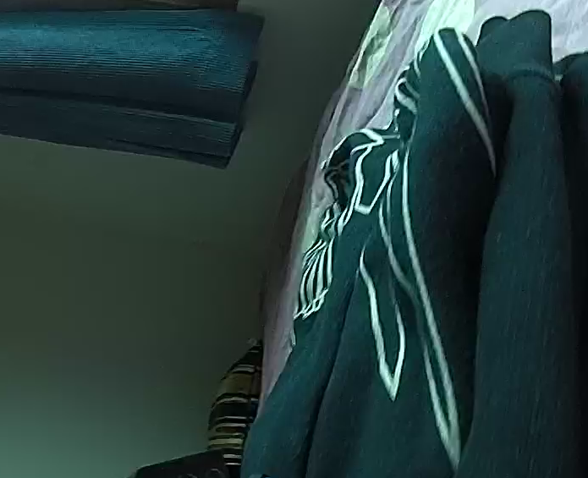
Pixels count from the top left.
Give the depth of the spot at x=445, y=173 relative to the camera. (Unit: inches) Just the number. 5.1
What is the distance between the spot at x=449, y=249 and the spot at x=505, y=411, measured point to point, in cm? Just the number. 4.5
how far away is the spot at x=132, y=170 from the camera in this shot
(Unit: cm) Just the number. 123.6
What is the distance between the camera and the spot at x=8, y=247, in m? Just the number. 1.391
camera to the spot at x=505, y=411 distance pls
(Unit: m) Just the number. 0.092
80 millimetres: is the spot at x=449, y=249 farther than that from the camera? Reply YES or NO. YES
